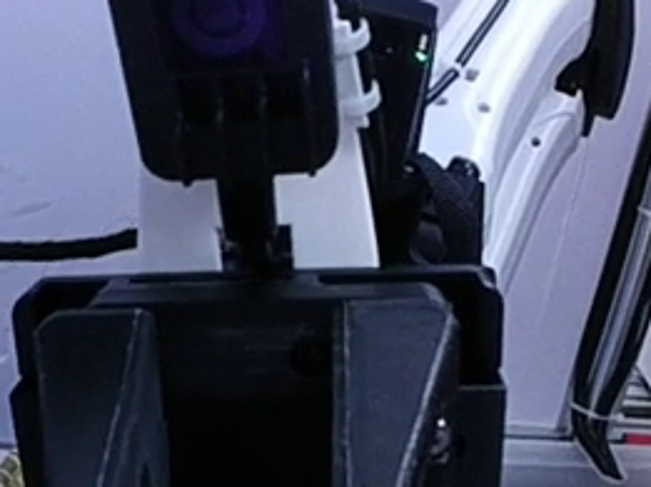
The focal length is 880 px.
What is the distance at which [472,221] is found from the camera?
0.920ft

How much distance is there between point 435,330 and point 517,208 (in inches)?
12.37

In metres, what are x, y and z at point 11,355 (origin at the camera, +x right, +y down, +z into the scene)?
(-0.239, 0.085, 0.640)

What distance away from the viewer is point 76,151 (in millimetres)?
595

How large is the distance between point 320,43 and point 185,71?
0.022 meters

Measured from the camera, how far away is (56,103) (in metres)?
0.580

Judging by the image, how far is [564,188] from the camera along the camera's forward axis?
669mm

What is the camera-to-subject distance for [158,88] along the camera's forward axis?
141 mm

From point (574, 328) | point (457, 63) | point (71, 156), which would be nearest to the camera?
point (457, 63)

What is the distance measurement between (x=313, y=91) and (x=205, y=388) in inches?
2.34

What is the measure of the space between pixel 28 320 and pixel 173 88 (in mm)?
64

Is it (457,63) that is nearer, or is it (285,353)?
(285,353)

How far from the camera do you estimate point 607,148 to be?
0.662 meters

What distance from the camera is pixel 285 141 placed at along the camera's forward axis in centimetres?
14.8

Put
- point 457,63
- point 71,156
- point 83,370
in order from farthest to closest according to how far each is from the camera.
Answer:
point 71,156, point 457,63, point 83,370

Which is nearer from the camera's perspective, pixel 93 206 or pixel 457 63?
pixel 457 63

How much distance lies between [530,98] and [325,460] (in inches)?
10.53

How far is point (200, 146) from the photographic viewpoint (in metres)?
0.147

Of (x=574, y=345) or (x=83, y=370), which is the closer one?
(x=83, y=370)

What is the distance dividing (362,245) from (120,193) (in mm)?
455

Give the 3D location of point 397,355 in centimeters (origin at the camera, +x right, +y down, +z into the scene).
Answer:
(1.2, 1.8, 14.4)

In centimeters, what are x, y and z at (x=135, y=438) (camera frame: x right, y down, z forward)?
(-3.0, 3.1, 13.7)

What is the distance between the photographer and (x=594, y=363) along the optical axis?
0.712 metres
